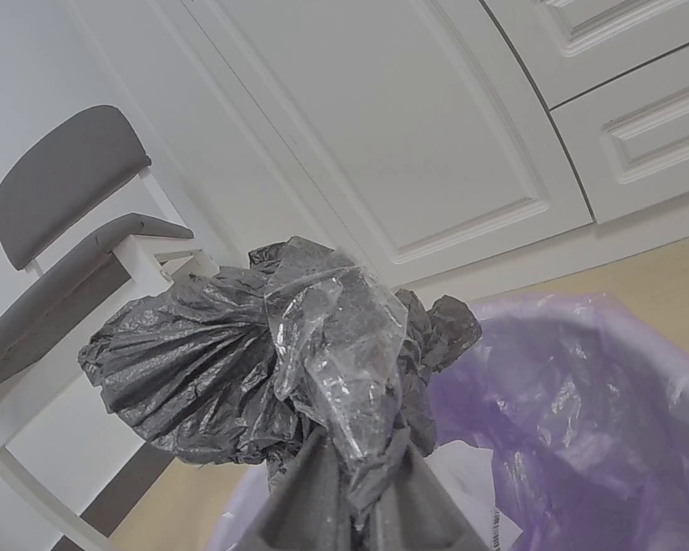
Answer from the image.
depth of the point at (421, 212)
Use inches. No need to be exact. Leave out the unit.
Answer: 21
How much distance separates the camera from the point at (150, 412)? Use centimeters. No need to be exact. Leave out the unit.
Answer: 8
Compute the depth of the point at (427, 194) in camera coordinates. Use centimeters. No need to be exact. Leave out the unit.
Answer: 51
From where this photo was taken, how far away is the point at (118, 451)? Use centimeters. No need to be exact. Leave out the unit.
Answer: 69
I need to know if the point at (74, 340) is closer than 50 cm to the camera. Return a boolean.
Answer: True
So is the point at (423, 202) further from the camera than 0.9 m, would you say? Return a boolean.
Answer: False
